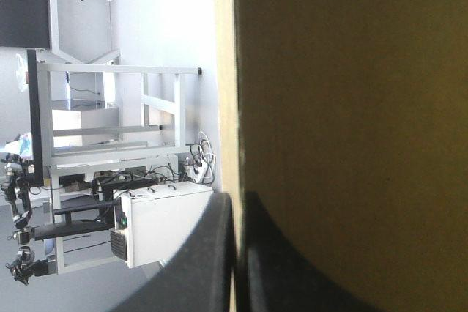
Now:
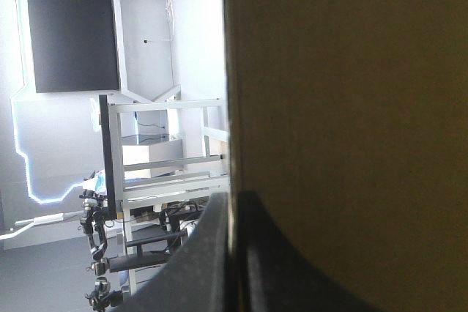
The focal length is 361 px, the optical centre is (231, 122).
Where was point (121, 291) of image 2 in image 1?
[46, 260]
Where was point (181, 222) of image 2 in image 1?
[115, 191]
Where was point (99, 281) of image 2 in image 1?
[22, 251]
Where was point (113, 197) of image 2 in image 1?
[40, 162]
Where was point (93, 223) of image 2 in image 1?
[16, 189]
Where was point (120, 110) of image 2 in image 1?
[51, 69]
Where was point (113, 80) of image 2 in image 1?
[44, 38]
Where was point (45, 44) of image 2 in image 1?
out of view
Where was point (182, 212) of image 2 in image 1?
[116, 181]
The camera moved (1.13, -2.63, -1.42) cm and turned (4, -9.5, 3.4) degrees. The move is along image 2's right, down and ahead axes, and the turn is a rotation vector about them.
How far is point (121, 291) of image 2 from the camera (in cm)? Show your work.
Same point in image 1: (46, 260)
Lens distortion: small
With the camera's turn undone = (46, 260) rotated by (-4, 9.5, -3.4) degrees = (121, 288)
Shift in y = 288 - 291 = -3 px, too small to triangulate
Depth by eye ≈ 303.0 cm
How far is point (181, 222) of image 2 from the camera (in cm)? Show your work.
Same point in image 1: (115, 191)
Lens distortion: small
With the camera's turn undone = (115, 191) rotated by (-4, 9.5, -3.4) degrees = (182, 219)
Shift in y = 219 - 222 = -3 px, too small to triangulate
Depth by eye ≈ 296.1 cm
